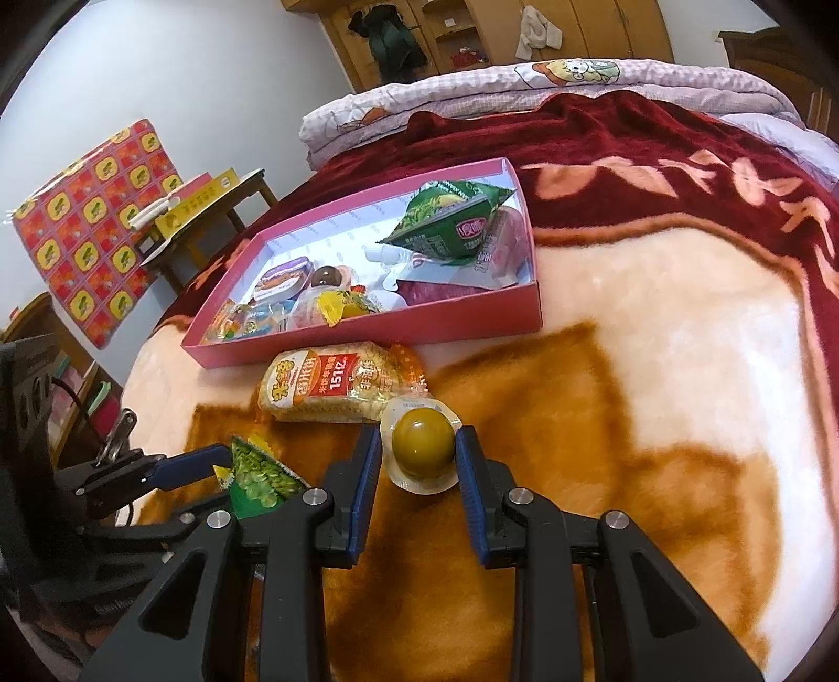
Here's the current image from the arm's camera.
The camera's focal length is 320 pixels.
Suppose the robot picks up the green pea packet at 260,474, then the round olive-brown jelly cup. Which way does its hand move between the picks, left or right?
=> right
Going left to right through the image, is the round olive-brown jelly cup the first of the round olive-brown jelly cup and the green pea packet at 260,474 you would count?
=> no
